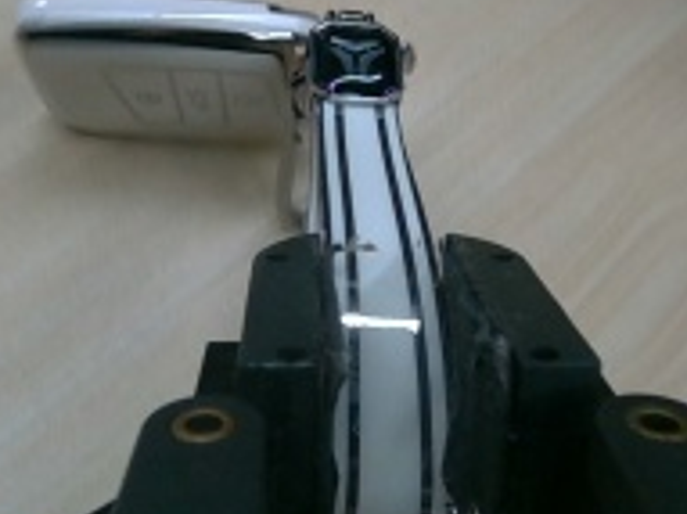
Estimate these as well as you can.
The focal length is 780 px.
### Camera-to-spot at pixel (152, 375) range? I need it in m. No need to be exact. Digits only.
0.17

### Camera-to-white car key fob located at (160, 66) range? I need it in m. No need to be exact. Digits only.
0.16

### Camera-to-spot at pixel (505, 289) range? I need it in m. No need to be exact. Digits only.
0.09

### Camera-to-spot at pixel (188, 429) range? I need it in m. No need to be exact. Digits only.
0.07

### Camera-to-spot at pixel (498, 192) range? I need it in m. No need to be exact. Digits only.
0.21

